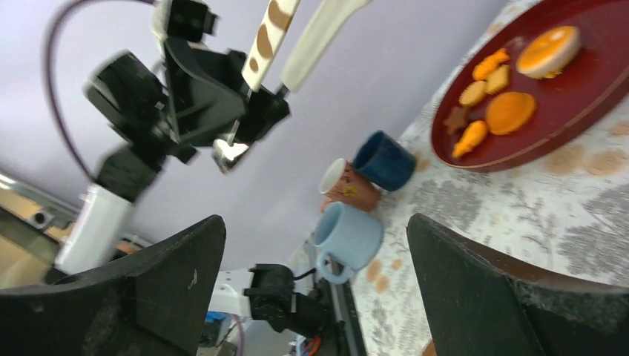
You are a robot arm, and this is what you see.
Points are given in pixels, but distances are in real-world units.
What distance is there between the point at (294, 110) and the point at (495, 50)? A rough figure will do. Don't use digits. Four hundred five millimetres
What distance is there between the point at (192, 76) and the point at (472, 245)? A rough figure will do. Don't use digits. Two hundred fifty-eight millimetres
What distance is there between the point at (498, 215) and the point at (448, 171)? A rough figure will do. Don't use digits. One hundred thirty-six millimetres
Please tell me whether the point at (294, 110) or the point at (254, 113) is farther from the camera. The point at (294, 110)
Of the two, the point at (495, 50) and the point at (192, 76), which one is farther back? The point at (495, 50)
